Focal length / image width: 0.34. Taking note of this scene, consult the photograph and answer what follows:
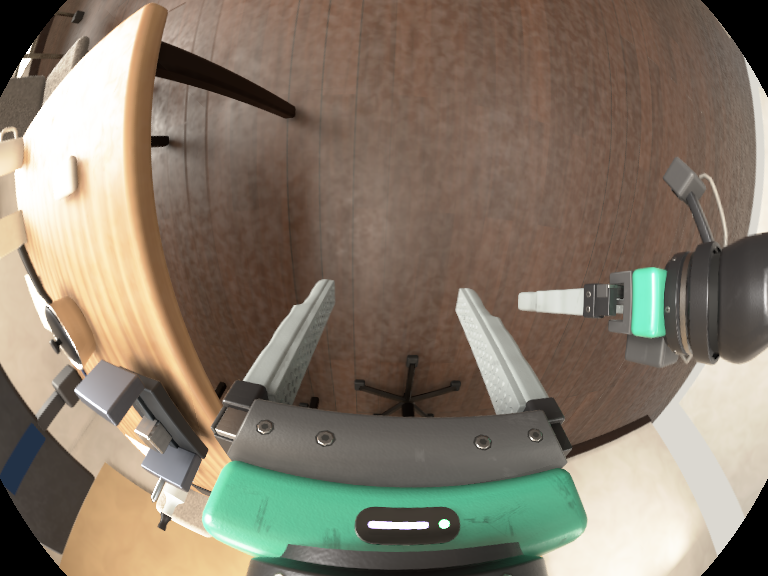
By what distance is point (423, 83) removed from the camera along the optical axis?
722 millimetres

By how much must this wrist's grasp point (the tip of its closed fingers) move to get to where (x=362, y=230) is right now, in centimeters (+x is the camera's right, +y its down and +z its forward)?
(-9.2, -22.8, 81.3)

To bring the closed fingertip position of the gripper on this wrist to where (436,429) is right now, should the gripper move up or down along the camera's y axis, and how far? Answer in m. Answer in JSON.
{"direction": "down", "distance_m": 0.029}

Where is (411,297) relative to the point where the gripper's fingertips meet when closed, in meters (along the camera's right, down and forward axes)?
(0.111, 0.036, 0.944)

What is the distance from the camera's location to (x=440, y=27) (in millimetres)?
601

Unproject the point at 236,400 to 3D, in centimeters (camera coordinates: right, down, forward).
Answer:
(-4.5, 3.4, 6.5)

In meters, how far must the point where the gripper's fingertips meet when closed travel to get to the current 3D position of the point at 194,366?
0.385

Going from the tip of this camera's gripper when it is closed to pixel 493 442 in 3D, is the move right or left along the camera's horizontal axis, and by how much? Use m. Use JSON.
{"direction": "right", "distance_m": 0.018}

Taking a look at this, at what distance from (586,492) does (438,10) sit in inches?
147.66

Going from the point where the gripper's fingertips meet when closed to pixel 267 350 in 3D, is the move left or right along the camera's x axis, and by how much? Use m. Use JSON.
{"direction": "left", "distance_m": 0.055}

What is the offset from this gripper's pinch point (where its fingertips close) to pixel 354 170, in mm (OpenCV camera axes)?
(-117, -436, 709)

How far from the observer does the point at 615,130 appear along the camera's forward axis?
0.710 metres

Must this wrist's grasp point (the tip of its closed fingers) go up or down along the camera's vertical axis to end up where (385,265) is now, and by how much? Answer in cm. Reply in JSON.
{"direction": "up", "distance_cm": 9.6}

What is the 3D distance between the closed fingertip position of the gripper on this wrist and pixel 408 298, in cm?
95.2

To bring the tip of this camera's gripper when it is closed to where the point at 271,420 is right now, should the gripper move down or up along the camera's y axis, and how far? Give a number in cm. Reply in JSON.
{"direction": "down", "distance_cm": 2.7}

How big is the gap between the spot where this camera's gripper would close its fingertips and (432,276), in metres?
0.921

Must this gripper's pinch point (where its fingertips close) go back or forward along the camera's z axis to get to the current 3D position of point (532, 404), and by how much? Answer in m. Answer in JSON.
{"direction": "back", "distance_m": 0.097}

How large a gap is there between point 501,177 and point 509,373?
100.1 centimetres

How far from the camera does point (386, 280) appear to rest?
1.076m

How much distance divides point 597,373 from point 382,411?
1.626 meters
